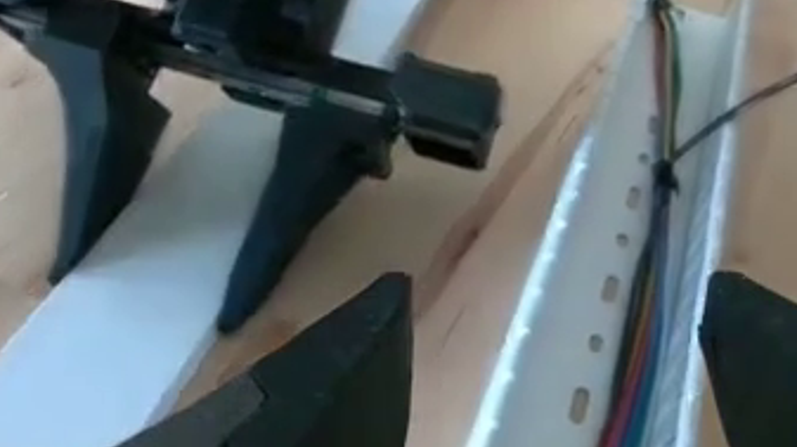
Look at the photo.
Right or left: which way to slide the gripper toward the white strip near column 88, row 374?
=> Left, as far as I can tell.
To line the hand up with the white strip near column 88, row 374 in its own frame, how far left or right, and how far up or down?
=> Go 0.131 meters left and 0.080 meters down.
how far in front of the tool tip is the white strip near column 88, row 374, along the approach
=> Something like 0.100 meters.
